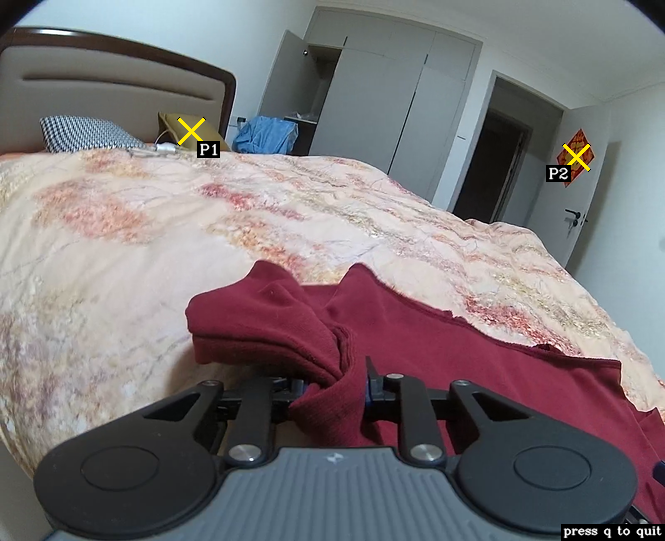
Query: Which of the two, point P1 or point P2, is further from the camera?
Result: That's point P2.
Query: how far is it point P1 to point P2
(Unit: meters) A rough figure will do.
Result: 2.8 meters or so.
